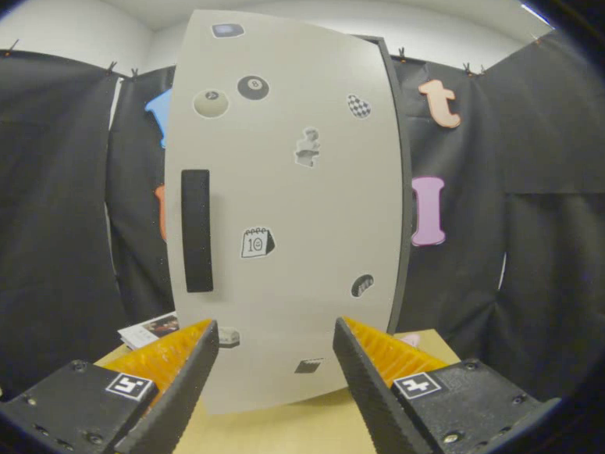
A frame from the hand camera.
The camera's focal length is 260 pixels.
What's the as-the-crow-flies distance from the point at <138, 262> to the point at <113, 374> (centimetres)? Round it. Around 105 cm
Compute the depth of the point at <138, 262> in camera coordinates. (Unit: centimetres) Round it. Around 91 cm
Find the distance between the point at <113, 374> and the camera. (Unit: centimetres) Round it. Around 6 cm
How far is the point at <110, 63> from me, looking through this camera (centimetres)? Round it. Around 71 cm
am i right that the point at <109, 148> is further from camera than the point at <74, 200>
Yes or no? Yes
